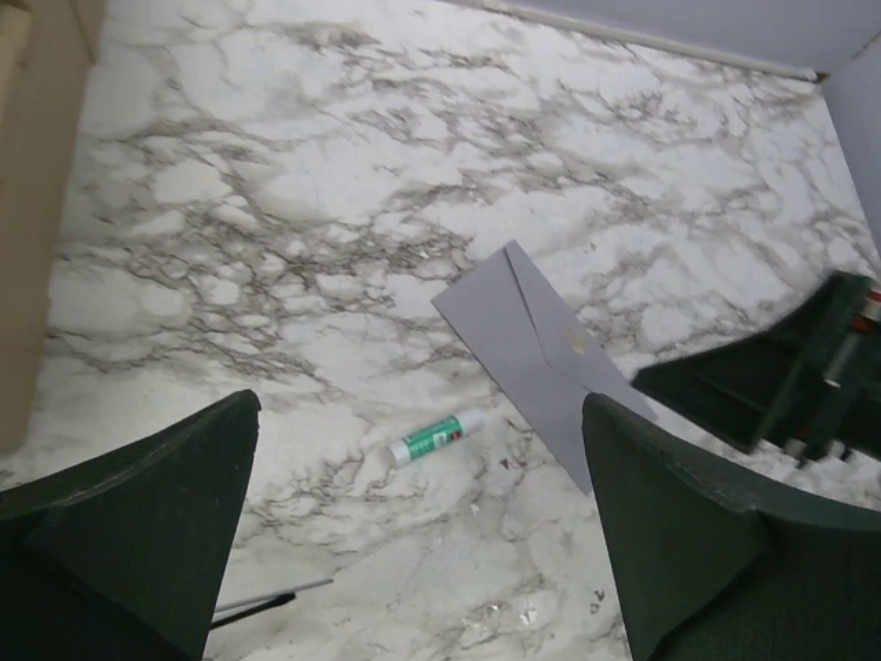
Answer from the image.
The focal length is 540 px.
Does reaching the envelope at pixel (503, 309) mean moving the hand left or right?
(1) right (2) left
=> 1
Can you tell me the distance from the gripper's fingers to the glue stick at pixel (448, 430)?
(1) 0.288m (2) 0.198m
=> 1
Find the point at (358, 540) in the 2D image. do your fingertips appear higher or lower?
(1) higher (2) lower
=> 1
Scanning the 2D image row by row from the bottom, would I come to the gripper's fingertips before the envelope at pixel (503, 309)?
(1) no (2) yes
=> 2
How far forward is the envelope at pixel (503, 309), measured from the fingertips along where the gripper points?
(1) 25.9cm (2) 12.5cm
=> 1
